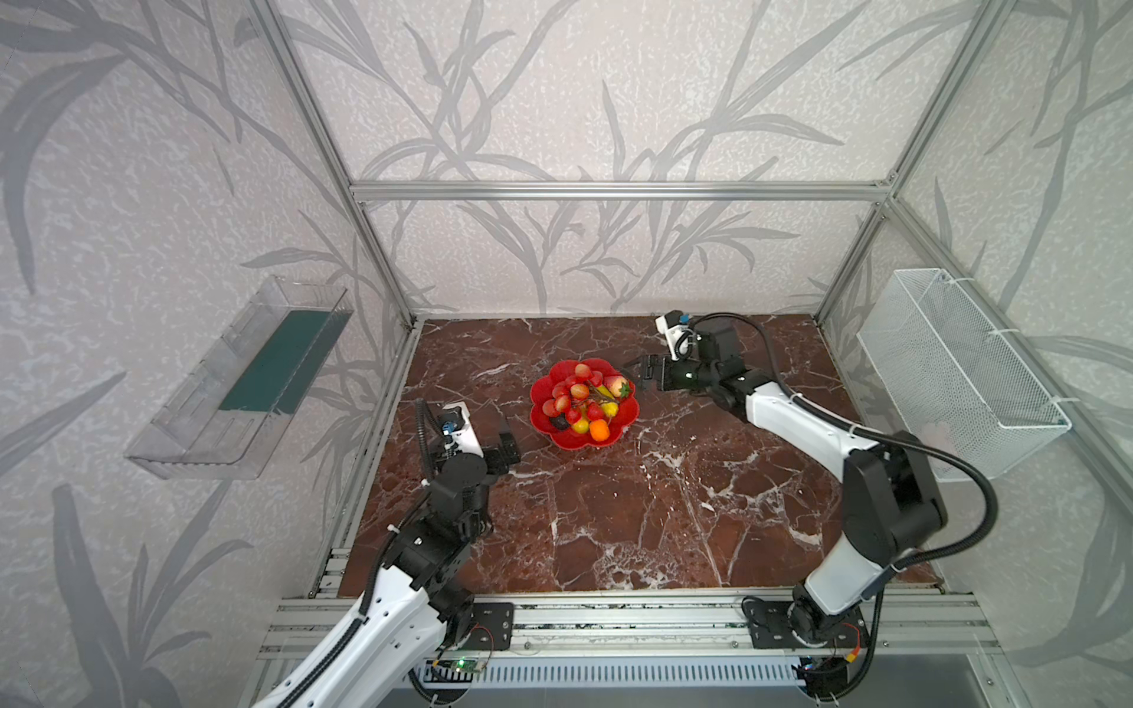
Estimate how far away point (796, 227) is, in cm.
107.2
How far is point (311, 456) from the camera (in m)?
0.871
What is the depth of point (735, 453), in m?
0.975
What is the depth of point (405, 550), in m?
0.548
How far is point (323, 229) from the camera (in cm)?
90.4
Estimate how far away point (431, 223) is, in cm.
104.7
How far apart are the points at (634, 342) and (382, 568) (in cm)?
80.5
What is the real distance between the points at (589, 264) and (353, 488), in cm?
76.7
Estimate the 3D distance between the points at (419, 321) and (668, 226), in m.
0.745
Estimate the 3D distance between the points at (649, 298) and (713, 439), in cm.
43.5
